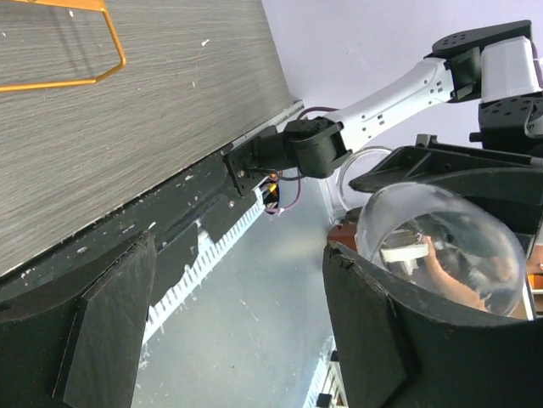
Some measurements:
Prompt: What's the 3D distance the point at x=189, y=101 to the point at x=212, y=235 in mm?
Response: 187mm

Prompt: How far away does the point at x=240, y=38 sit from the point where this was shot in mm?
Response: 662mm

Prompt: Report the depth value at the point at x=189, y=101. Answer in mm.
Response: 498mm

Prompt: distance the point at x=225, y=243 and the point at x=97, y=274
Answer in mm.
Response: 420mm

